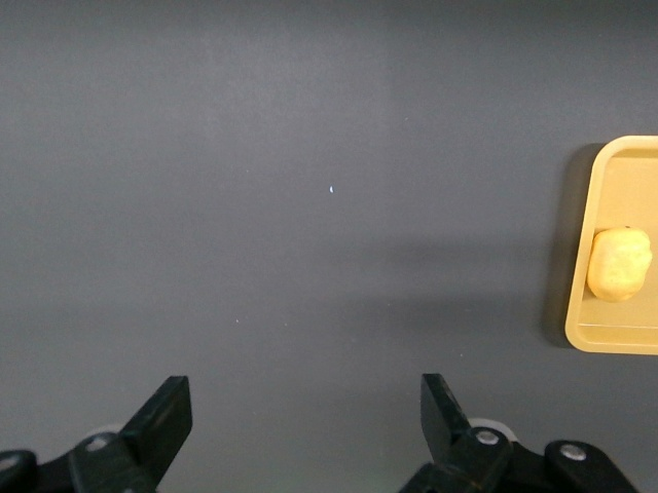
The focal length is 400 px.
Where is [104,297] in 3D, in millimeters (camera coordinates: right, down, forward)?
(-308, 63, 535)

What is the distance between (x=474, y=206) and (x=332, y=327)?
0.773 feet

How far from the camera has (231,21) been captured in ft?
1.490

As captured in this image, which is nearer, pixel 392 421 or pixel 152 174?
pixel 152 174

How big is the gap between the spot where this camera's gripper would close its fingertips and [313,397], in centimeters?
41.2

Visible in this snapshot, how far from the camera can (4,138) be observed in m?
0.495

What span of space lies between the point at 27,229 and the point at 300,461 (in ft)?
1.611

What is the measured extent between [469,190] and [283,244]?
238 mm

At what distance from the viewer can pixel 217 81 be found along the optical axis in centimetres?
46.9

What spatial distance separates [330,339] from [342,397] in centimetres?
8.9

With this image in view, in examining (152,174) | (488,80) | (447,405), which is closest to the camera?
(447,405)

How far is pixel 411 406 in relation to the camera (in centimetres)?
54.6

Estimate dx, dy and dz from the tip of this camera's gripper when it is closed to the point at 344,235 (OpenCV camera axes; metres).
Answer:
(0.026, -0.081, 0.336)

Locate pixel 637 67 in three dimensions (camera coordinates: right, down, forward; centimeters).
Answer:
(34.2, -20.6, 44.3)

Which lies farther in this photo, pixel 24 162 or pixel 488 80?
pixel 24 162

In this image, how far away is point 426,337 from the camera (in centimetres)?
52.4

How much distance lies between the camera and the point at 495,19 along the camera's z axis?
1.443ft

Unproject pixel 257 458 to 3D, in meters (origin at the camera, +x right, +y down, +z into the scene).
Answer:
(-0.109, 0.303, 0.577)

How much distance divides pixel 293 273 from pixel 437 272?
18.3 centimetres

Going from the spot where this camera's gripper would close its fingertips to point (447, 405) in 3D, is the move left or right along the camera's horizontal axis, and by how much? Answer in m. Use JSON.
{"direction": "right", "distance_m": 0.047}

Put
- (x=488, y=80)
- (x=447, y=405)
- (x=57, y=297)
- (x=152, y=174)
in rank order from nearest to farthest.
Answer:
(x=447, y=405) < (x=488, y=80) < (x=152, y=174) < (x=57, y=297)

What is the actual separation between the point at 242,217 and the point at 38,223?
0.892 feet

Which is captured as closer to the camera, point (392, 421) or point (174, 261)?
point (174, 261)

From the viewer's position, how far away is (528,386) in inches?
20.93

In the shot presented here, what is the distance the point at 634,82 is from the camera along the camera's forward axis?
446 mm

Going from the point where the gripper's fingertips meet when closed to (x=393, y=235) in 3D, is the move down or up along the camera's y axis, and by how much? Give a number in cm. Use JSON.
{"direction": "up", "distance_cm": 8.1}

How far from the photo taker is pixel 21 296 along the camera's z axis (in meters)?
0.541
